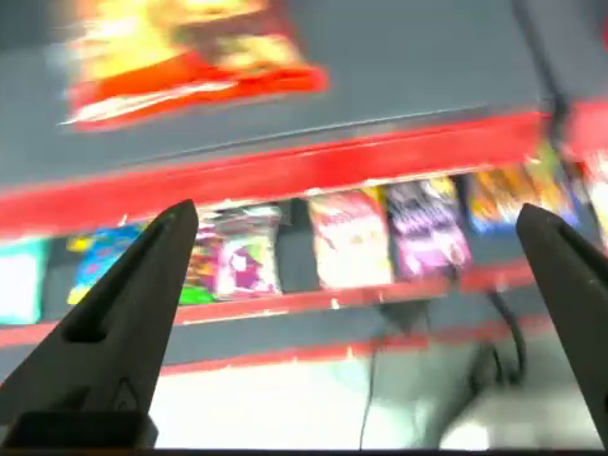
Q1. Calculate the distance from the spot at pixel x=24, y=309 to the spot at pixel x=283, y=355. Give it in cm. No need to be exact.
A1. 55

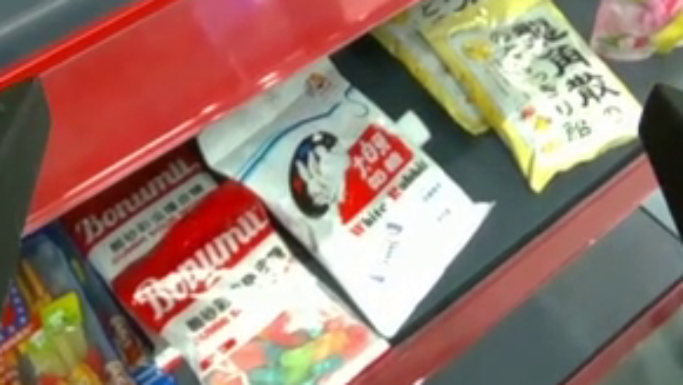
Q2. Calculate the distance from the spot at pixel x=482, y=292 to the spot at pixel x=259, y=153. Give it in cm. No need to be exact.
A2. 21

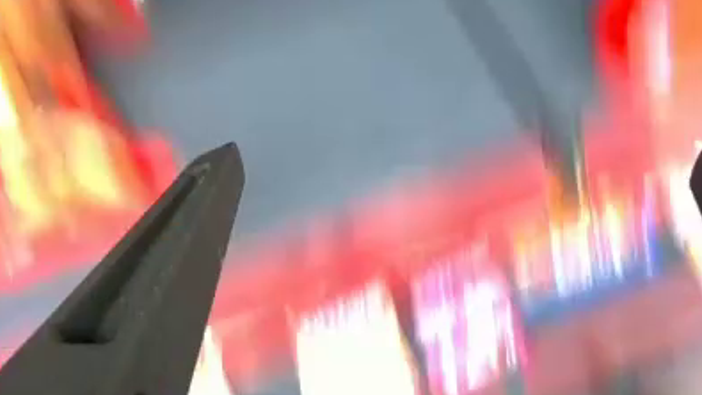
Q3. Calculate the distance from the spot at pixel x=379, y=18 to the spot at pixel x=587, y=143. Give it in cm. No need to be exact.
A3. 12

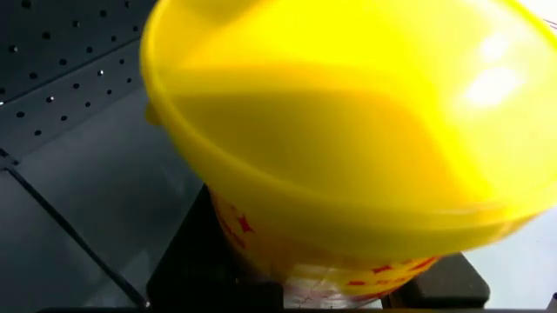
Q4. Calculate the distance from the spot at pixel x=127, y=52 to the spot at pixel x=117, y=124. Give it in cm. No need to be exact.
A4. 8

